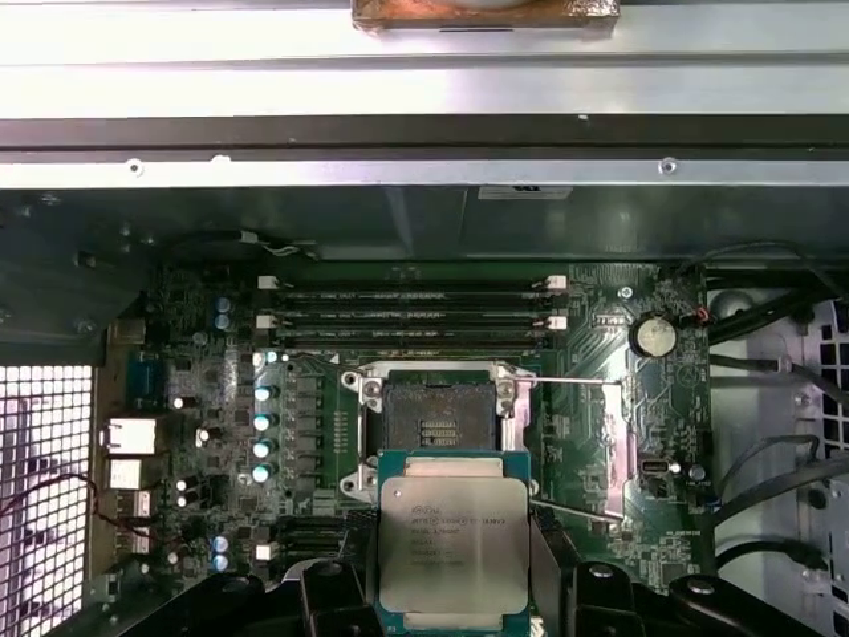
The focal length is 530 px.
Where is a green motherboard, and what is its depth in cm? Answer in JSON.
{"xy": [200, 345], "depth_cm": 28.3}
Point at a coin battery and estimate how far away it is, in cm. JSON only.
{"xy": [650, 336], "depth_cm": 27.3}
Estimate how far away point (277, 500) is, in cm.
27.7
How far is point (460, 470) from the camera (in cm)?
15.7
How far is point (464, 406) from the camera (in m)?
0.275
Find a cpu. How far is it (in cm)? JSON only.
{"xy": [454, 538], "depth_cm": 15.1}
